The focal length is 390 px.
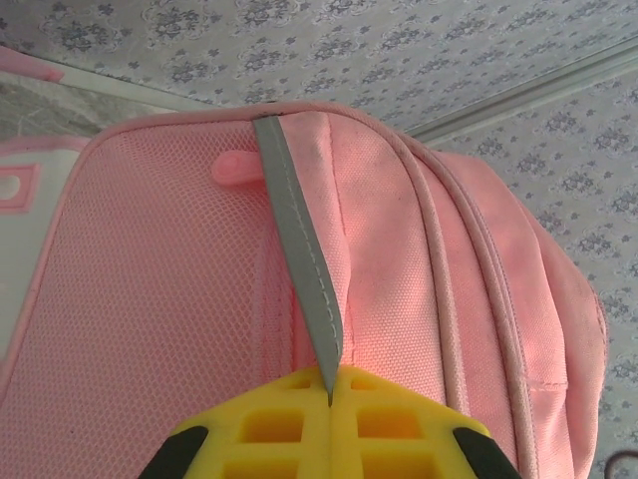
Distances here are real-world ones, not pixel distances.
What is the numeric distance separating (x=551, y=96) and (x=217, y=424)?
848 mm

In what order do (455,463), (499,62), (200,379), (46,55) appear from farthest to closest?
(499,62) → (46,55) → (200,379) → (455,463)

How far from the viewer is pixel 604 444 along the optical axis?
0.722m

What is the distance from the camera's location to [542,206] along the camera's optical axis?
0.749m

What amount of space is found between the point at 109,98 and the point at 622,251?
821mm

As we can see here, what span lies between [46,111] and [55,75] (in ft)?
0.135

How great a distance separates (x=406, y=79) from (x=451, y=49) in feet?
0.264

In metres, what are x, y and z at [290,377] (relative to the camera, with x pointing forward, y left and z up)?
(0.083, 0.006, -0.029)

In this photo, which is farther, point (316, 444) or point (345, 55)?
point (345, 55)

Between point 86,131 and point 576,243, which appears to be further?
point 576,243

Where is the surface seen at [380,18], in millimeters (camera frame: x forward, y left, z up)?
(436, -71, 248)

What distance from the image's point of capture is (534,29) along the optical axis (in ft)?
1.750

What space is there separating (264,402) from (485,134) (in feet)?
2.772

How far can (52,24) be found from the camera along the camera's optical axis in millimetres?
350

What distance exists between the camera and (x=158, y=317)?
0.382 ft

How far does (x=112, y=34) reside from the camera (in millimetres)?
371

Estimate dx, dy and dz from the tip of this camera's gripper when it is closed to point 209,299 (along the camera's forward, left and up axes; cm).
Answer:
(2.3, 3.4, 1.7)

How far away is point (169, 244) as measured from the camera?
12.3 cm

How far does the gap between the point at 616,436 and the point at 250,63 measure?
0.882 meters

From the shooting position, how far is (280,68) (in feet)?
1.620

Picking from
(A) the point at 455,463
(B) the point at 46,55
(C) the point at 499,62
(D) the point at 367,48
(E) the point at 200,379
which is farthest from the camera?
(C) the point at 499,62

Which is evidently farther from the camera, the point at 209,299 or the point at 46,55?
the point at 46,55

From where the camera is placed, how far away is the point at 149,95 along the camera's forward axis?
451 mm

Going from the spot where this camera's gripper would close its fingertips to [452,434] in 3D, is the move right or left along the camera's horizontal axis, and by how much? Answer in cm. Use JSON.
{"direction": "right", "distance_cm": 1.9}

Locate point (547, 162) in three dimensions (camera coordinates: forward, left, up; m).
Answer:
(0.737, -0.439, 0.147)

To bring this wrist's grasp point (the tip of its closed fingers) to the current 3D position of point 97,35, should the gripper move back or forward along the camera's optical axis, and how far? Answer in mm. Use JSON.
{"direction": "forward", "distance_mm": 276}

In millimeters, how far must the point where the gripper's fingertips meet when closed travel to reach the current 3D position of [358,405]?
23
